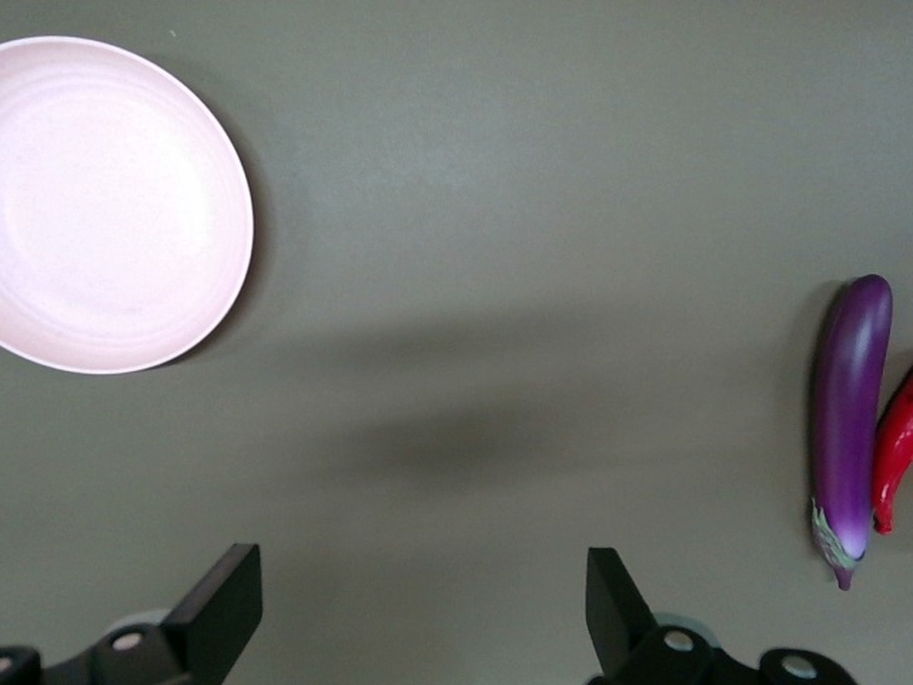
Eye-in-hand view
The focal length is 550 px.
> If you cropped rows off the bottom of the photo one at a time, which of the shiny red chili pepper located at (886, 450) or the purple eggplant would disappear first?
The shiny red chili pepper.
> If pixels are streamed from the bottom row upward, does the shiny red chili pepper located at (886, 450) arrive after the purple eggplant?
No.
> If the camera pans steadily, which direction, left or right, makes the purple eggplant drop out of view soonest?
Left.
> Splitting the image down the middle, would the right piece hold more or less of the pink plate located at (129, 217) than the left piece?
Less.
